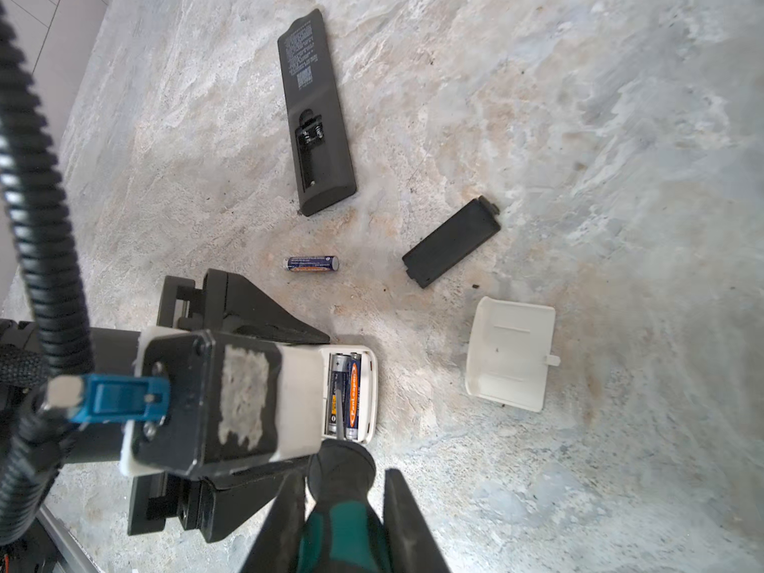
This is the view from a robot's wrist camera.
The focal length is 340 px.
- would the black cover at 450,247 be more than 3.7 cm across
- no
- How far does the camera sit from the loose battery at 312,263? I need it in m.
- Estimated at 0.239 m.
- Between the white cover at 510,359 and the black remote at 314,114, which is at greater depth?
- I'd go with the black remote.
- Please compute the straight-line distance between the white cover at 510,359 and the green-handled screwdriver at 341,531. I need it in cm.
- It's about 14.1 cm.
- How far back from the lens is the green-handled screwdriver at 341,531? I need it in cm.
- Roughly 6.5 cm.
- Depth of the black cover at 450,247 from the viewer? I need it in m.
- About 0.200 m.
